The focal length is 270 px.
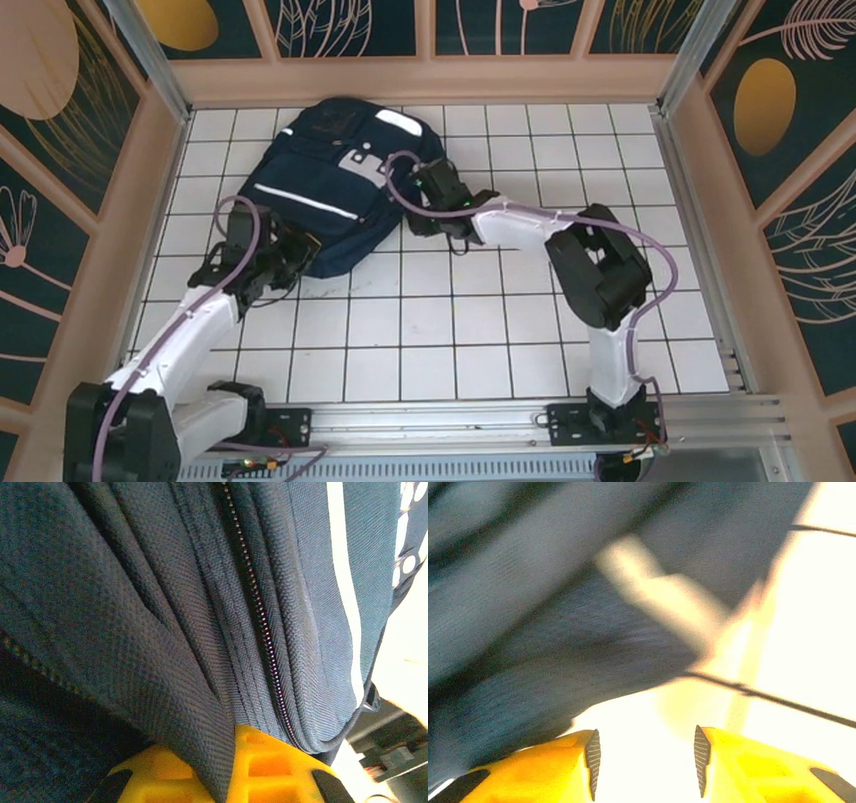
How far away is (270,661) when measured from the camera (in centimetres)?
10.5

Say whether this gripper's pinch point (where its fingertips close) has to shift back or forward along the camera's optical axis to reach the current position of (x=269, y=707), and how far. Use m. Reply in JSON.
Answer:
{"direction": "forward", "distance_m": 0.024}

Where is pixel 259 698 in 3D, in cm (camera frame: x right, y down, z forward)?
(2.0, 2.3, 11.3)

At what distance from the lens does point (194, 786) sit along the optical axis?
0.06 metres

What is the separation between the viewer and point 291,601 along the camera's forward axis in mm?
93

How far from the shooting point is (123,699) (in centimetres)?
6.3

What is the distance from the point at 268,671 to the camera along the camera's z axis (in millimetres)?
108

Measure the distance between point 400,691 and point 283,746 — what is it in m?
0.90

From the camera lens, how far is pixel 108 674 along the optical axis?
6.1 centimetres

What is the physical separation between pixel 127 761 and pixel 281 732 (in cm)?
8.0

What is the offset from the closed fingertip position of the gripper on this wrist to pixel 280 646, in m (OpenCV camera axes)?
(0.024, -0.033, 0.007)

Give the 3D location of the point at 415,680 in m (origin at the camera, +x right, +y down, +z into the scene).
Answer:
(0.601, 0.109, 0.775)

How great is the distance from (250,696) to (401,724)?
0.20 metres

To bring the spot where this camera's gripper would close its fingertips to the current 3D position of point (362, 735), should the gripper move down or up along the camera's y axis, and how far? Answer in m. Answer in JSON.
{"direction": "down", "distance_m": 0.051}

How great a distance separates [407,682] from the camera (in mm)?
787

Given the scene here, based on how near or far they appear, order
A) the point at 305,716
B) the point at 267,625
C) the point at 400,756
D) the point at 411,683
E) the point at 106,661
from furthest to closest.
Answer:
the point at 411,683 > the point at 400,756 > the point at 305,716 > the point at 267,625 > the point at 106,661

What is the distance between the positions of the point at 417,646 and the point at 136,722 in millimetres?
885

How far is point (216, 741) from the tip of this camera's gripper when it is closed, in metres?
0.03

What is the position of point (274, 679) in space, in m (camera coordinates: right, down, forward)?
(0.025, 0.015, 0.109)

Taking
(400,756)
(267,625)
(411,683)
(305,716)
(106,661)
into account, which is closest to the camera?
(106,661)

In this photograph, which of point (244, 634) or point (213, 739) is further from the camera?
point (244, 634)

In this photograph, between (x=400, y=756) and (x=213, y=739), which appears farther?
(x=400, y=756)

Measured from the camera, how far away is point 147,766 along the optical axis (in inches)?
2.55

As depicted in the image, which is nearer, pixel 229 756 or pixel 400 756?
pixel 229 756

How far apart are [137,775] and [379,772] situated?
25.2cm

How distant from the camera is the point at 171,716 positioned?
0.06 metres
